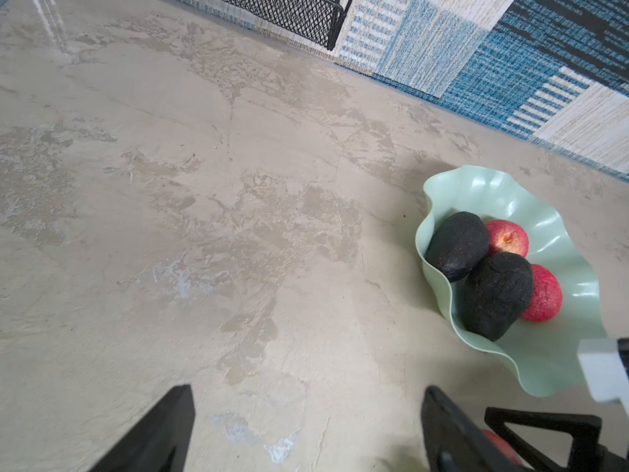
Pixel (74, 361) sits twenty-one centimetres from the camera.
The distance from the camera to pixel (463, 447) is seven centimetres.
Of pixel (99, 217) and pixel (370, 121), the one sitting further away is pixel (370, 121).
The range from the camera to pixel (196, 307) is twenty-five centimetres.
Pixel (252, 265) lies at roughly twenty-eight centimetres from the camera.
